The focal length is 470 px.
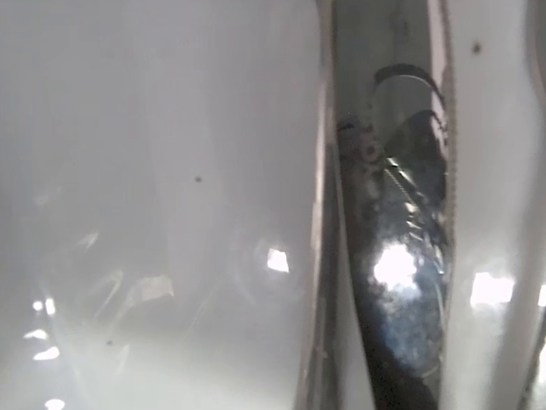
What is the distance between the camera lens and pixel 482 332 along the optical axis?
0.271 ft

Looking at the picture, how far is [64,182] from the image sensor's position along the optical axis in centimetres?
8.8

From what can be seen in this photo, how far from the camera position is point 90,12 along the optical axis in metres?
0.075

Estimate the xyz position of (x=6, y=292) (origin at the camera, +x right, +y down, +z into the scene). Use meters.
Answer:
(-0.044, 0.014, 0.097)

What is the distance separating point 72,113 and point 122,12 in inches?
0.68

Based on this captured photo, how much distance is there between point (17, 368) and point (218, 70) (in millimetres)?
67

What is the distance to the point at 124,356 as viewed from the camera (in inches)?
4.06

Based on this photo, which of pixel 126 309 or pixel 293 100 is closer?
pixel 293 100

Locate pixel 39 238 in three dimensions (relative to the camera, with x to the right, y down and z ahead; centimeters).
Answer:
(-3.7, 0.5, 9.4)

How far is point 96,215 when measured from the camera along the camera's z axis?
0.090 meters

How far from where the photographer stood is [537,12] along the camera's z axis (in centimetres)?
5.9

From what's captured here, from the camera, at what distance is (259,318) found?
0.092 meters

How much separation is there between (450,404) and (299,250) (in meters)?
0.044

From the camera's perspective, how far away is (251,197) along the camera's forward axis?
81 mm

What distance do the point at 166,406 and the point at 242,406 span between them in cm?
1.6

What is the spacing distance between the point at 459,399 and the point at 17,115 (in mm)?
90

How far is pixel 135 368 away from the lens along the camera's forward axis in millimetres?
104

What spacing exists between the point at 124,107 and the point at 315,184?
3.0 cm

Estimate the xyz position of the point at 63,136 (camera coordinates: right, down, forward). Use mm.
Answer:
(-30, -10, 84)

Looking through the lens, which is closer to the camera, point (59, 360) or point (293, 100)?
point (293, 100)
